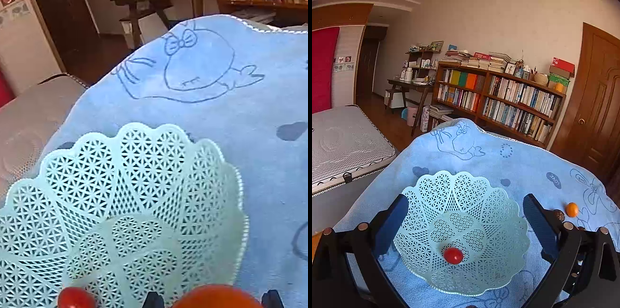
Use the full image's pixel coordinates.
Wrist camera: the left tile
Along the viewing direction, how far away is the point at (169, 150)? [mm] No need to be exact. Reply in plain English. The camera is separated from the point at (169, 150) by 283mm.
the depth at the pale green lattice plastic basket at (108, 204)? [mm] No need to be exact. Reply in plain English. Seen from the camera, the pale green lattice plastic basket at (108, 204) lies at a depth of 304mm.
Which one is more distant from the lens: the point at (21, 70) or the point at (93, 104)? Reply in plain English. From the camera's viewpoint, the farther of the point at (21, 70) and the point at (93, 104) is the point at (21, 70).
Which of these two is further from the camera: the point at (175, 15), the point at (213, 131)? Reply in plain English. Of the point at (175, 15) and the point at (213, 131), the camera is farther from the point at (175, 15).
In this image, is the point at (208, 86) over 200mm away from the camera? True or false? True.
Please tell me the depth of the point at (117, 21) as seen from the camera. [mm] No need to be exact. Reply in plain English. The point at (117, 21) has a depth from the camera of 4547mm.
Distance from the pale green lattice plastic basket at (108, 204) to the point at (213, 131)? [mm] No need to be exact. Reply in plain English. The vector from the point at (213, 131) to the pale green lattice plastic basket at (108, 204) has a length of 137mm.
